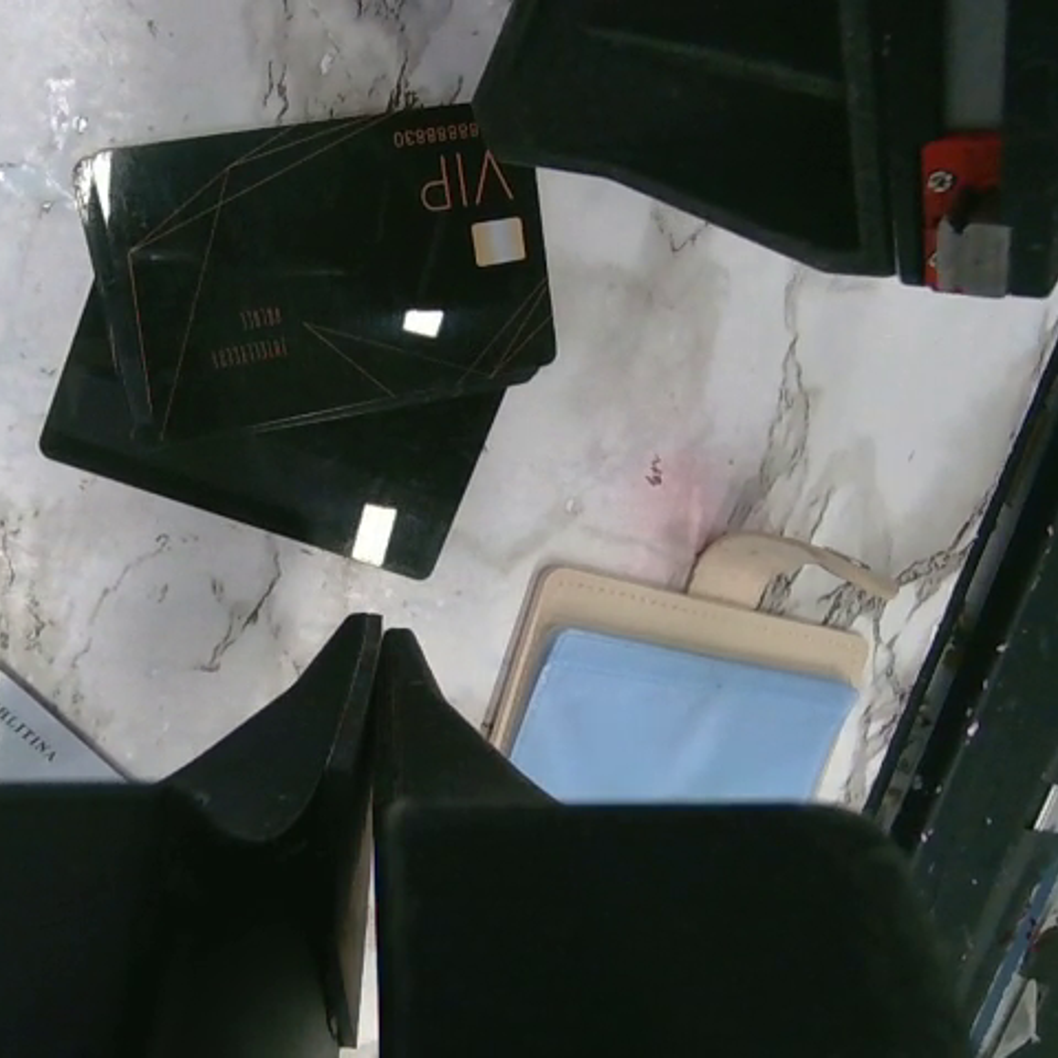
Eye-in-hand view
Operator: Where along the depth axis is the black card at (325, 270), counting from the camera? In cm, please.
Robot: About 17.0cm
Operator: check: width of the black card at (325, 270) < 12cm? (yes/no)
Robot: Yes
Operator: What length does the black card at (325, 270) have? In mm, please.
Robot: About 88mm
